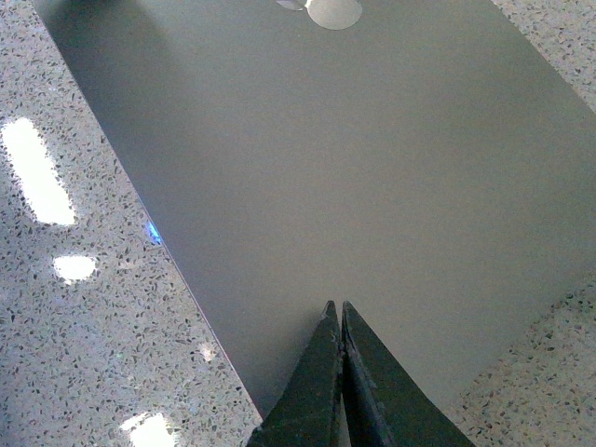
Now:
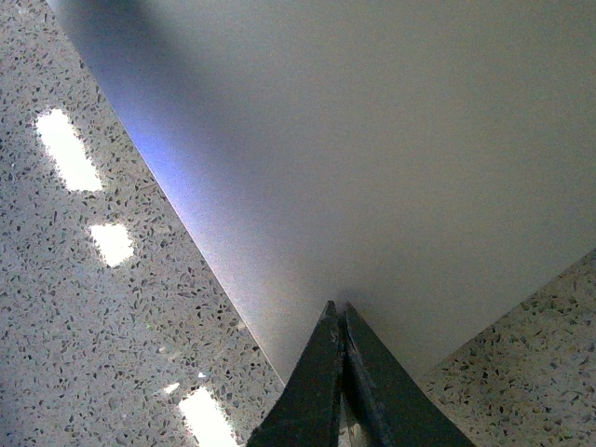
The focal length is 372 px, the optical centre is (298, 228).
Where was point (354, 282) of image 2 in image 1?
hidden
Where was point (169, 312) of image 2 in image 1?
[166, 355]
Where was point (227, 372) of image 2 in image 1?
[214, 407]
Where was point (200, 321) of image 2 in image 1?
[193, 364]
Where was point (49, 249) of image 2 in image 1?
[63, 296]
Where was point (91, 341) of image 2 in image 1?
[96, 378]
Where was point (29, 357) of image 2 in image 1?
[37, 391]
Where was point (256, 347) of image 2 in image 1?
[239, 387]
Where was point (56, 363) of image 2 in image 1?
[62, 397]
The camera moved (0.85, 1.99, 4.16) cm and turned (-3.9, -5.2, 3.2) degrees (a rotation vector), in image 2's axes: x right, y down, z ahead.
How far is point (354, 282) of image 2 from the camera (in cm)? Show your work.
In image 1: hidden, so can't triangulate
Depth by eye ≈ 10.9 cm
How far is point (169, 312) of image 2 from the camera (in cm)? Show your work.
In image 1: (166, 355)
Lens distortion: small
With the camera's turn undone = (166, 355) rotated by (3.9, 5.2, -3.2) degrees = (211, 330)
Shift in x = 211 − 169 = 42 px
Pixels from centre = 211 − 298 = -87 px
Depth = (focal length × move right − pixels from centre × move ahead) ÷ shift = (372 × 0.85 − (-87) × 4.16) ÷ 42 = (316.2 − (-361.92)) ÷ 42 = 678.12 ÷ 42 = 16.1 cm
